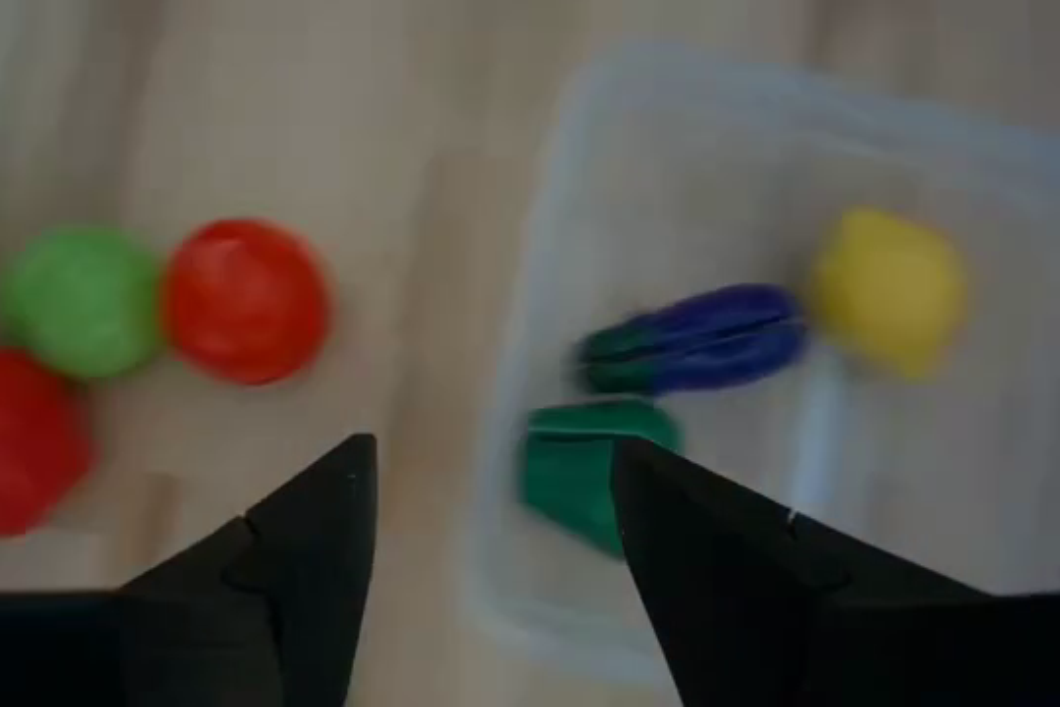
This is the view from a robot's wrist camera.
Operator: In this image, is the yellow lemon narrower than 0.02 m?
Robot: No
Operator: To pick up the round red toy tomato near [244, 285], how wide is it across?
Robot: Best guess: 0.050 m.
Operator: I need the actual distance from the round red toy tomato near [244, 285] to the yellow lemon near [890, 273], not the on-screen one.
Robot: Estimated: 0.202 m.
